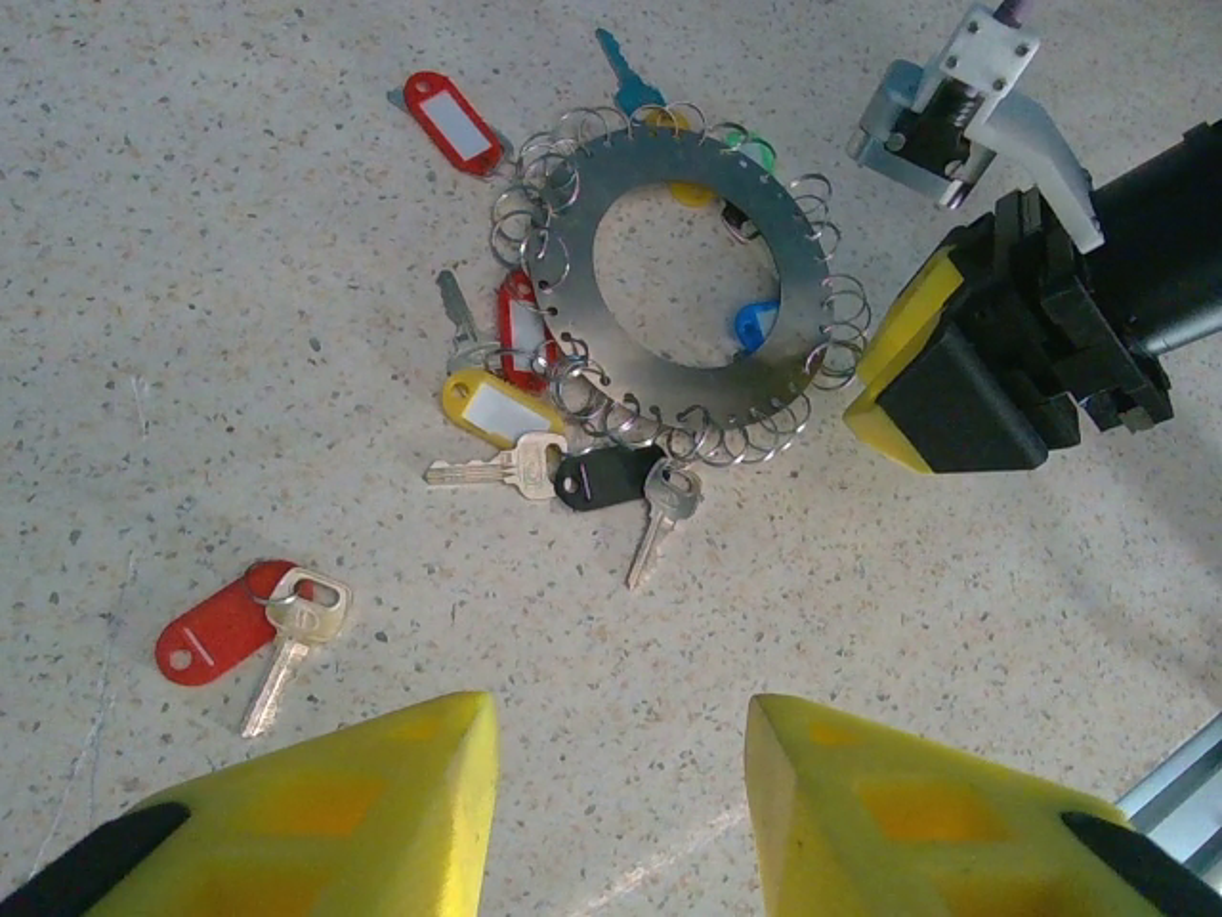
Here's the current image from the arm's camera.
<question>In a frame centered on the red-tagged key at pixel column 472, row 148 with image x pointing right, is the x coordinate of the red tag at pixel column 226, row 629 positive or negative?
A) positive B) negative</question>
<answer>B) negative</answer>
<question>Which side of the red tag at pixel column 226, row 629, left or right, should a spoon go if it must sit between the red tag at pixel column 226, row 629 and the yellow-tagged key at pixel column 482, row 402 in the picture?
A) left B) right</question>
<answer>B) right</answer>
<question>In pixel coordinates with the origin at the top-left and y increasing downward, which has the larger y value: the red-tagged key at pixel column 472, row 148 or the black-tagged key at pixel column 600, row 478?
A) the black-tagged key B) the red-tagged key</question>
<answer>A) the black-tagged key</answer>
<question>Scanning the photo bottom row first and moving up, which gets encountered earlier, the red tag at pixel column 226, row 629 or the yellow-tagged key at pixel column 482, row 402?
A) the red tag B) the yellow-tagged key</question>
<answer>A) the red tag</answer>
